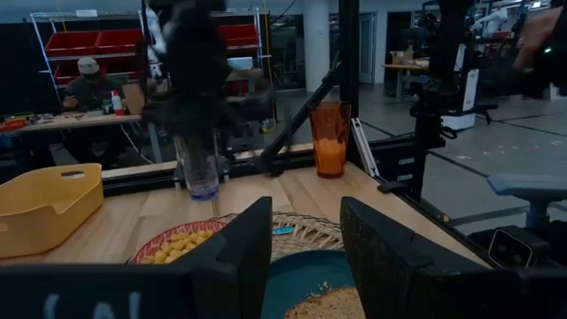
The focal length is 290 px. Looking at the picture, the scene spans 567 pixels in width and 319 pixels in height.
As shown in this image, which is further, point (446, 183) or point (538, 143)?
point (538, 143)

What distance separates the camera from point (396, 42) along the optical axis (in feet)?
15.94

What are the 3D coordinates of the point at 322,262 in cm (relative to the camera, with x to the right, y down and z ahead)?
(4.4, 11.8, 33.5)

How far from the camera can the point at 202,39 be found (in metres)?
0.28

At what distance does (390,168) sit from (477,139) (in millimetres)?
3429

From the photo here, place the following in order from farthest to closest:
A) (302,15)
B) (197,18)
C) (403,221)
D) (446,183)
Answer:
(302,15)
(446,183)
(403,221)
(197,18)

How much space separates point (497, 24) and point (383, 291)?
17.737 feet

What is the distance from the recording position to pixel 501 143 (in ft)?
10.73

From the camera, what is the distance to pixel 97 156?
2.95 metres

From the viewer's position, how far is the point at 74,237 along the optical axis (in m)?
0.47

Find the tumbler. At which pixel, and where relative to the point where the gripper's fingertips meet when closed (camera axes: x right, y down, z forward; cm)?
[330,139], offset (8.4, -6.6, 49.8)

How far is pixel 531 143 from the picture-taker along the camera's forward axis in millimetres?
3240

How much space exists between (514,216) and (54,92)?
4.70m

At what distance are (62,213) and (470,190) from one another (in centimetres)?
265.8

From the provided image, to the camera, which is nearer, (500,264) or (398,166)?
(500,264)

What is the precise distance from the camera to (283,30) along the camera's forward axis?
4.64m

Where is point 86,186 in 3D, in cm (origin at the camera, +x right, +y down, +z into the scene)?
(-40.3, 5.0, 57.6)

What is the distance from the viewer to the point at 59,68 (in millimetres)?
3342
